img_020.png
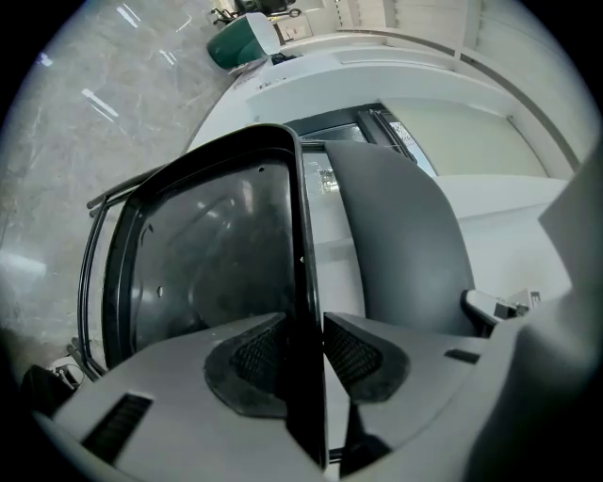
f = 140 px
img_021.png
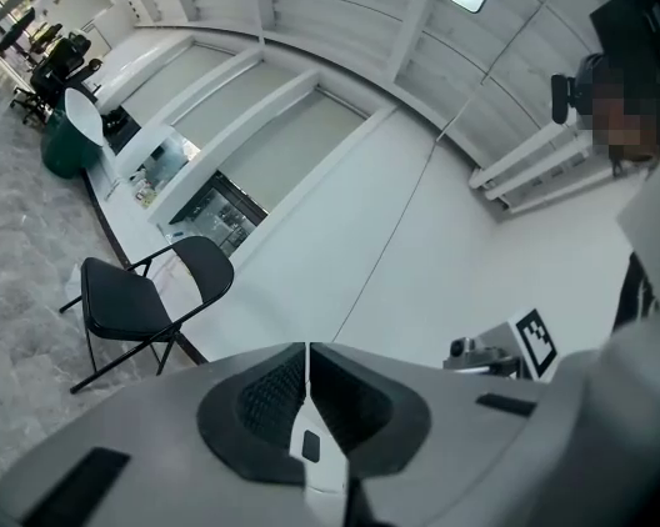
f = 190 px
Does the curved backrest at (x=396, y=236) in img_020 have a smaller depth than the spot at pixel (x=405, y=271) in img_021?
Yep.
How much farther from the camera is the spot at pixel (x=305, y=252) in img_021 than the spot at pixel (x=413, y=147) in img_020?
76.1 centimetres.
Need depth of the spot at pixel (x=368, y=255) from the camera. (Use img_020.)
15.7 centimetres.
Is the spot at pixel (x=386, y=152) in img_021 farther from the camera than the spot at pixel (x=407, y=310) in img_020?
Yep.
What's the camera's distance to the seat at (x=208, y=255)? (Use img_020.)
14.1 centimetres.
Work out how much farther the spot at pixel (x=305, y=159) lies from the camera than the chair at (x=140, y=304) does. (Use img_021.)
89.5 centimetres.
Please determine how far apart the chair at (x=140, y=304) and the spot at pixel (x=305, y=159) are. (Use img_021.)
154.1 centimetres.
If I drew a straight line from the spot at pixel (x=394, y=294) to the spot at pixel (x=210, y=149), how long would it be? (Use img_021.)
179.7 centimetres.
